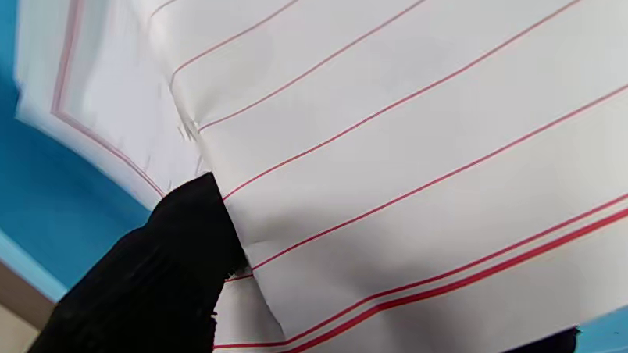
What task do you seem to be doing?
Handling or folding a cloth
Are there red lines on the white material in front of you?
Yes, several red lines run across the white material.
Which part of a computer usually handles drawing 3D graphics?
The graphics processor (GPU)
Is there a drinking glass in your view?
No, there isn't.
If I'm looking through this camera, how far away is the top sheet at pixel (444, 144)?
107 mm.
